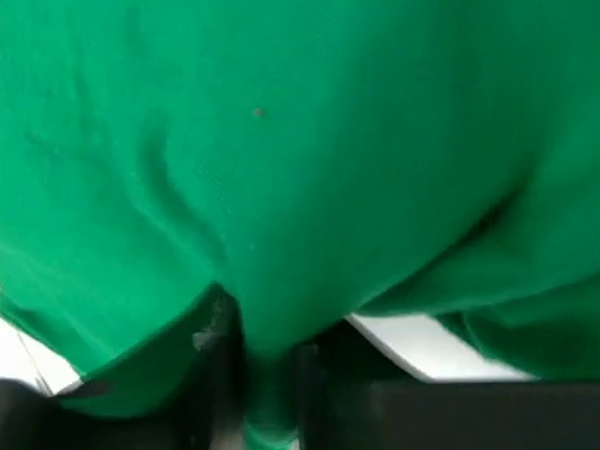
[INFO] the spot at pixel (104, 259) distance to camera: 20.1 centimeters
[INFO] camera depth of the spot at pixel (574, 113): 10.7 centimeters
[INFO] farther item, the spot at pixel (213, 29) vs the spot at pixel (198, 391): the spot at pixel (213, 29)
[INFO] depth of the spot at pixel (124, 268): 20.0 centimeters
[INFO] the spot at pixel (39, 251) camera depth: 21.8 centimeters
